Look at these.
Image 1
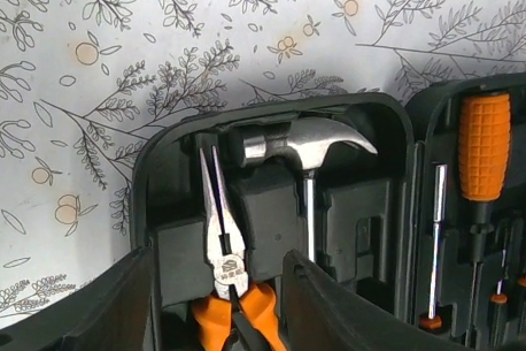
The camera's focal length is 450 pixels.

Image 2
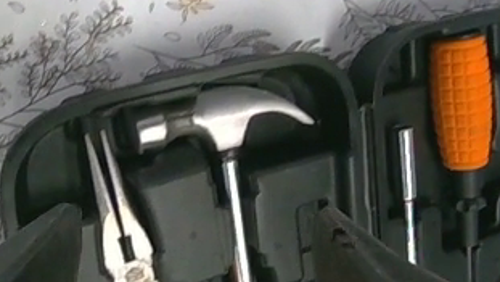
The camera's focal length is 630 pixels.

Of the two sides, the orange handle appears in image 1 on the right.
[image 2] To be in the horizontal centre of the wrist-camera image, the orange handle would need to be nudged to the left.
